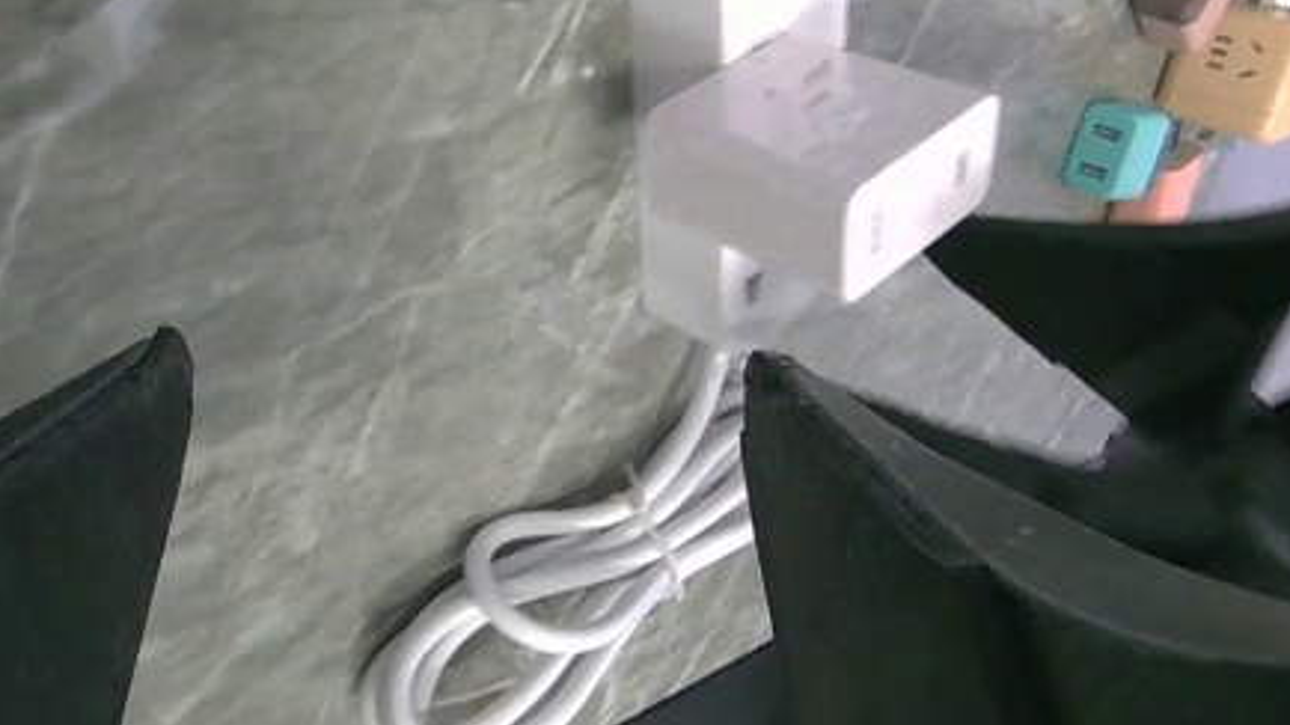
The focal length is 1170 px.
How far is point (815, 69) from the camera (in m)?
0.27
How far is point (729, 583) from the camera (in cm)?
45.9
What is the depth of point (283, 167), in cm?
23.9
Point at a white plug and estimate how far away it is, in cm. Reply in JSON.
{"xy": [821, 158], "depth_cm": 23.6}
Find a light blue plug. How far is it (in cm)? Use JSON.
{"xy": [1119, 144], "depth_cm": 50.9}
